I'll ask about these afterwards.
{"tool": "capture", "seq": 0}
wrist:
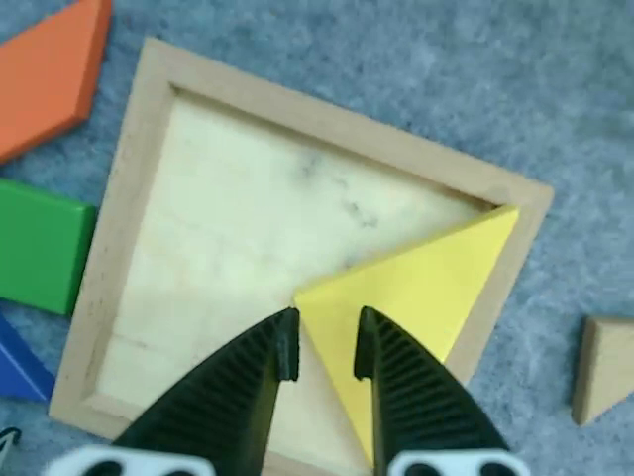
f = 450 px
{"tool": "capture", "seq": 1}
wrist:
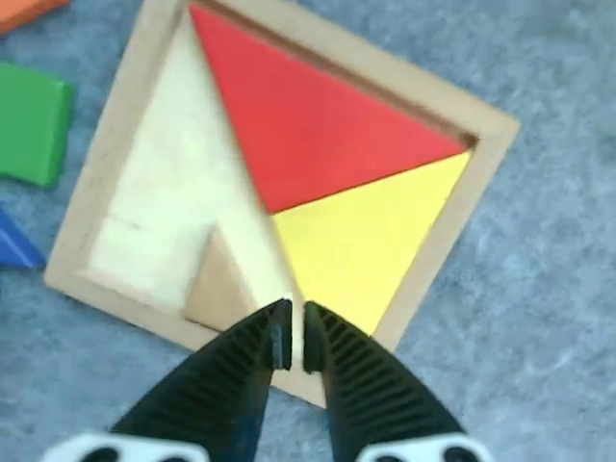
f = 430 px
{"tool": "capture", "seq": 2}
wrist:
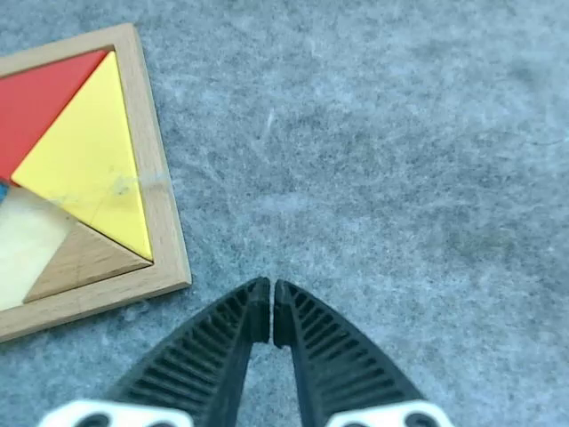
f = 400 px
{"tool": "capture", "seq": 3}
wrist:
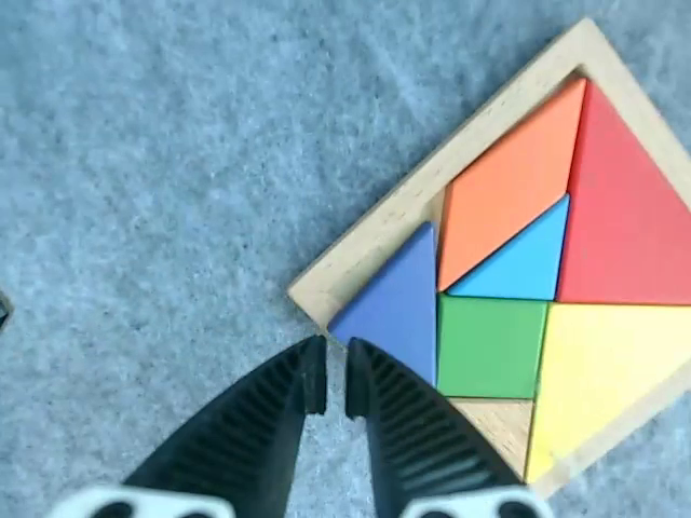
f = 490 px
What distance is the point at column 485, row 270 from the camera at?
15.2 centimetres

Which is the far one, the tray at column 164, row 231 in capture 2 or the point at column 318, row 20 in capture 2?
the point at column 318, row 20 in capture 2

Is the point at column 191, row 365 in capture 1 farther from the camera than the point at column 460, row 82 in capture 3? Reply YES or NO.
NO

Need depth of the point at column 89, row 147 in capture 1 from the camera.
14.0 centimetres

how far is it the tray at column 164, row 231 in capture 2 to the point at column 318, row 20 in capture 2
11.4 centimetres

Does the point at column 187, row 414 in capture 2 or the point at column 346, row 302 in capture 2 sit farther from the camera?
the point at column 346, row 302 in capture 2

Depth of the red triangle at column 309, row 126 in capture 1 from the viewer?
13.6 centimetres

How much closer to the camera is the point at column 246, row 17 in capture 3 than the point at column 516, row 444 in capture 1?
2.6 centimetres

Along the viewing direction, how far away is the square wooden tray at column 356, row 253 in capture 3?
15.1 centimetres

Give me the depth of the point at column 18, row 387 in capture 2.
14.2 centimetres

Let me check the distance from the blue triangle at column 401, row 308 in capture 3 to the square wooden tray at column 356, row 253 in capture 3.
2.2 centimetres

